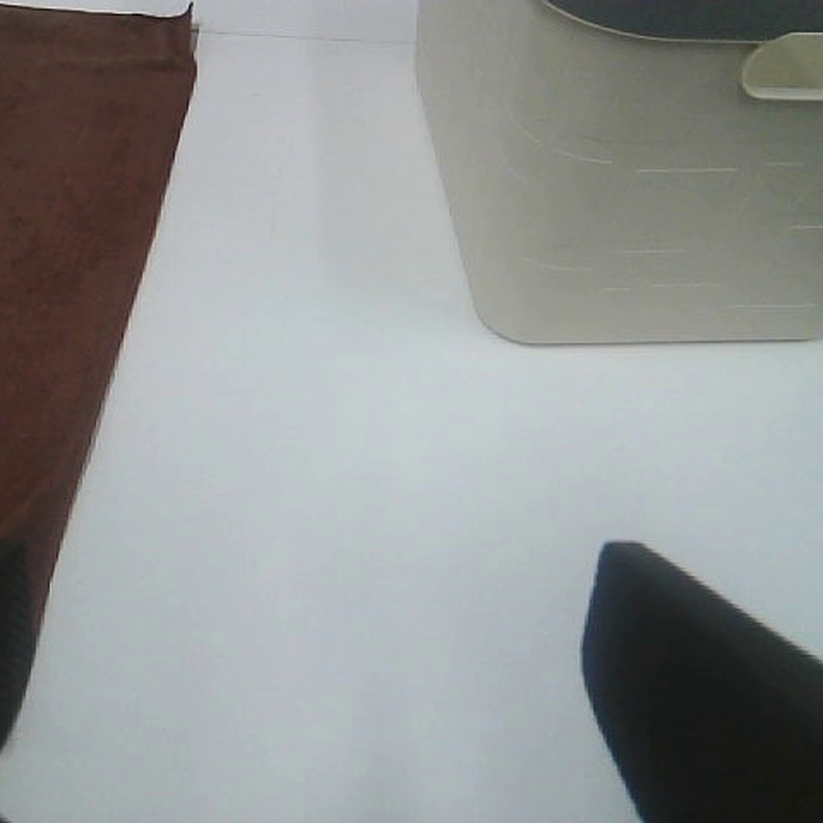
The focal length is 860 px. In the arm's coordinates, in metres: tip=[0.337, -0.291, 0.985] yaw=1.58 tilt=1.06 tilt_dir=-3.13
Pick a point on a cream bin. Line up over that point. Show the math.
Cream bin: at (636, 191)
Going straight down, the gripper lands: below the picture
Offset right in the picture ≈ 0.142 m
Offset up in the picture ≈ 0.241 m
Picture right, in the arm's axes = (cos(yaw), sin(yaw)) = (cos(1.58), sin(1.58)) = (-0.009, 1.000)
Picture up, in the arm's axes = (-sin(yaw), cos(yaw)) = (-1.000, -0.009)
Move = offset right × picture right + offset up × picture up = 0.142 × (-0.009, 1.000) + 0.241 × (-1.000, -0.009) = (-0.242, 0.140) m
New position = tip + move = (0.337, -0.291) + (-0.242, 0.140) = (0.095, -0.151) m
Distance to move = √((-0.242)² + 0.140²) = 0.280 m
Lined up already (within 0.02 m)? 0.280 ≥ 0.02, so no
